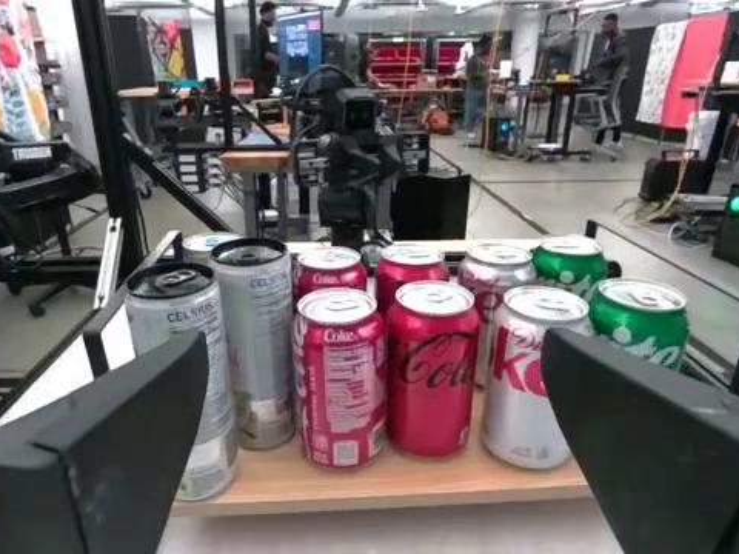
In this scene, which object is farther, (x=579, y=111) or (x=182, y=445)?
(x=579, y=111)

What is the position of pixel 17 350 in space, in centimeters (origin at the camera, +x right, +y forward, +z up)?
(-183.5, 244.0, -38.2)

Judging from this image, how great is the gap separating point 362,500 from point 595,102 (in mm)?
6402

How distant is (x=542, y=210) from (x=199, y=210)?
398.9 cm

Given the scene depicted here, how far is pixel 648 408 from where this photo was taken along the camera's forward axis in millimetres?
79

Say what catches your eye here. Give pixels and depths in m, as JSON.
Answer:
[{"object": "shelf", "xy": [408, 474], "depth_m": 0.360}]

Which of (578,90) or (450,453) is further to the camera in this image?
(578,90)

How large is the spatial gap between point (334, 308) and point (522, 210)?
14.013ft

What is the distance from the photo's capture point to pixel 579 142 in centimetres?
616.4

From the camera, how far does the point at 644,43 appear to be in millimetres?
5595

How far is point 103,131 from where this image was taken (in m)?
0.71

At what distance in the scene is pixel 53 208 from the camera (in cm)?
96.2

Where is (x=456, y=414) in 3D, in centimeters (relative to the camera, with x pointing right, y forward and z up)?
(6.1, 36.1, -9.8)

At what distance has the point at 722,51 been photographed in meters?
4.31

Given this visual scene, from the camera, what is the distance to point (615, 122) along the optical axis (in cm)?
574.2

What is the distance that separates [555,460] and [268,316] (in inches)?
8.92

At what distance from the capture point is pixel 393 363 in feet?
1.18

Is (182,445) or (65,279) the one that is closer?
(182,445)
